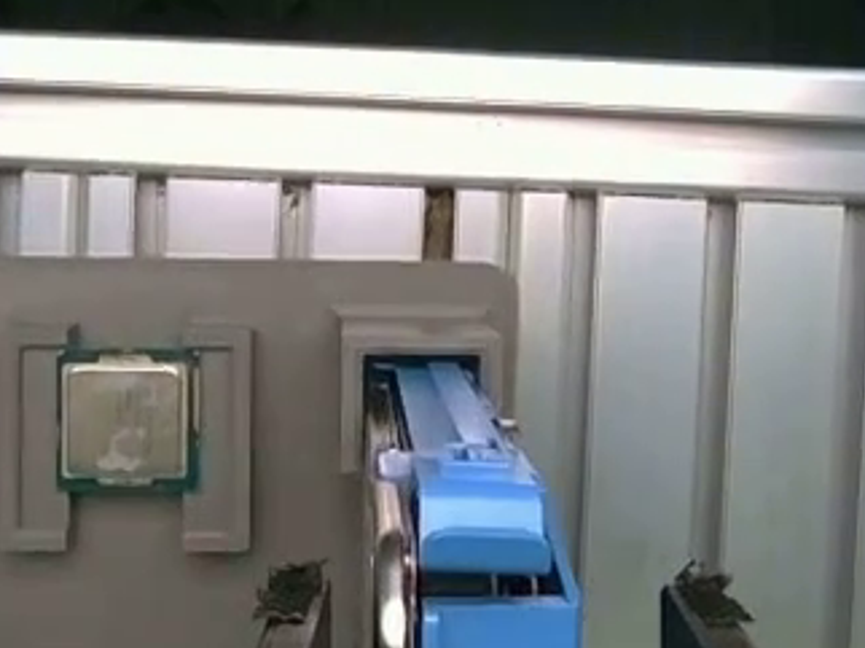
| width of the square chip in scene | 34 millimetres |
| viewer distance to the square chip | 272 millimetres |
